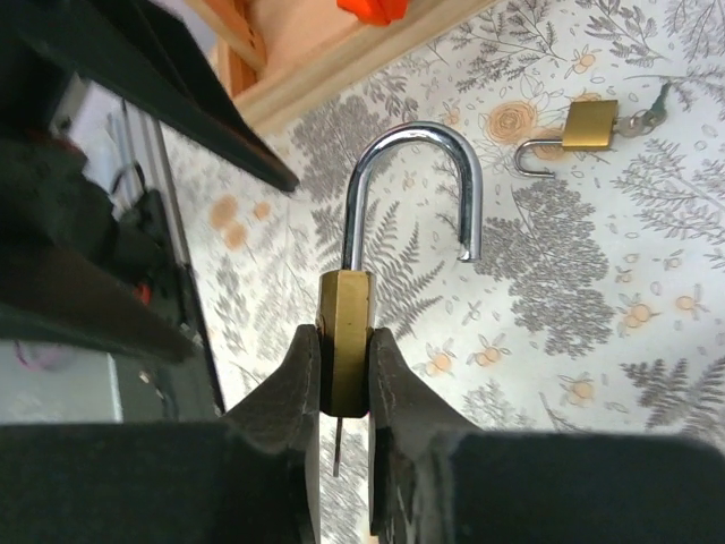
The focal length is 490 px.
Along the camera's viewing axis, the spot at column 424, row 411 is 83 mm out.
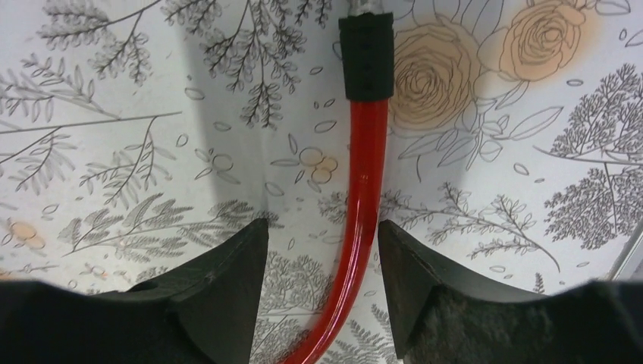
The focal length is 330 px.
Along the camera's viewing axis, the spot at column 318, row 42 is 112 mm out.
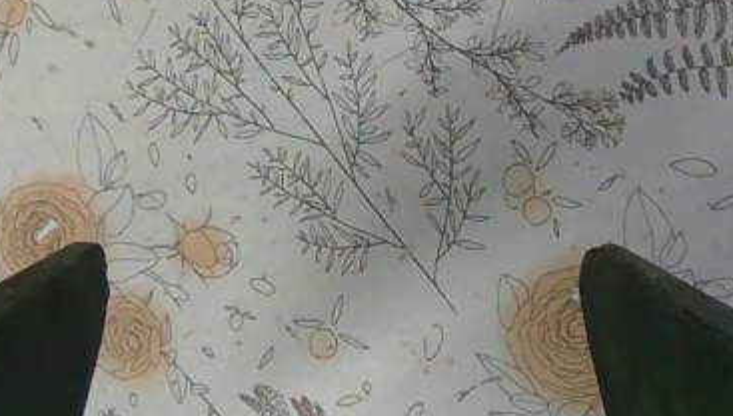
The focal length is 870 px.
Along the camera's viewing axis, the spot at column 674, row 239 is 250 mm out.
